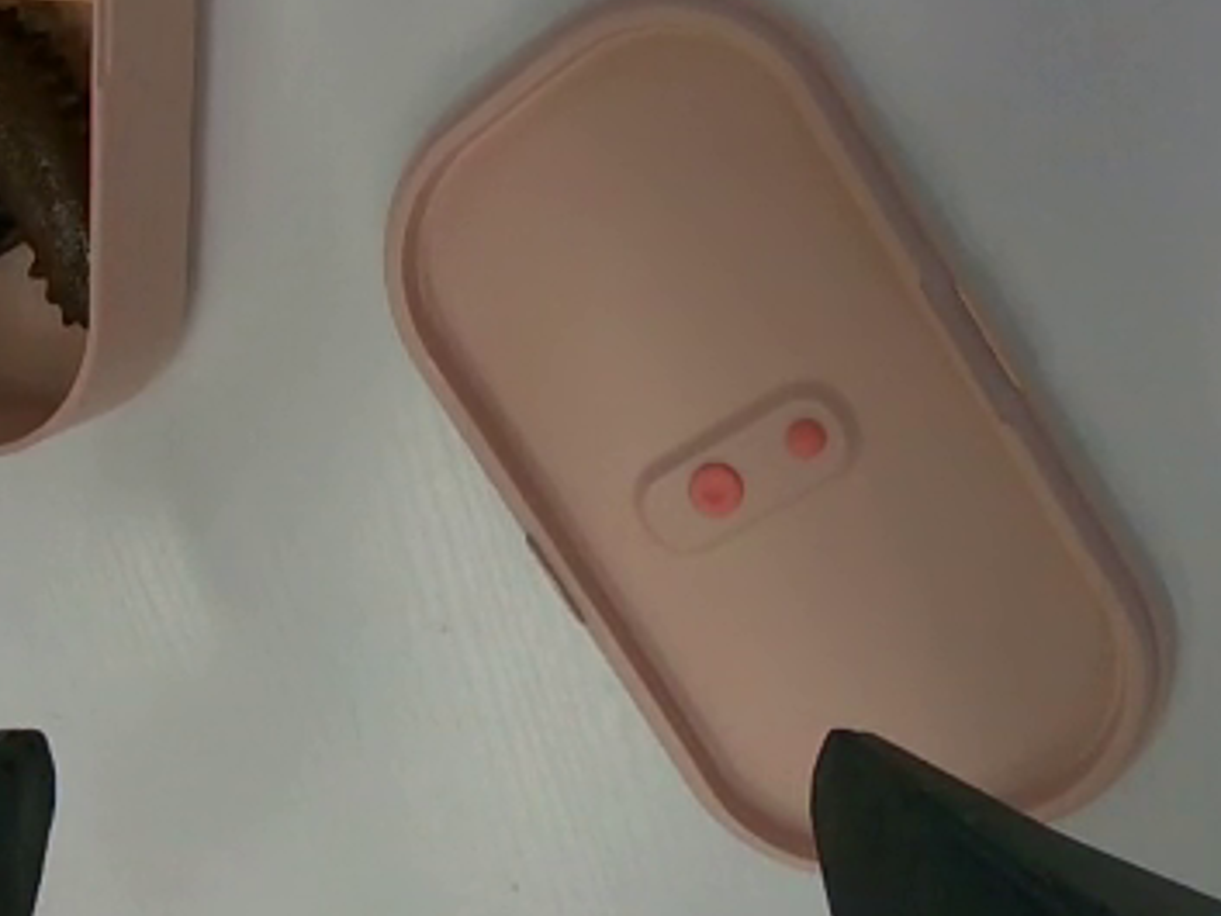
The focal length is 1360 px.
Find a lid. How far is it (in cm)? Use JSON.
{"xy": [686, 323], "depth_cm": 27.2}
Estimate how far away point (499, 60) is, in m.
0.272
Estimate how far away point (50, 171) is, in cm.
28.9
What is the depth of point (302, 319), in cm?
30.7
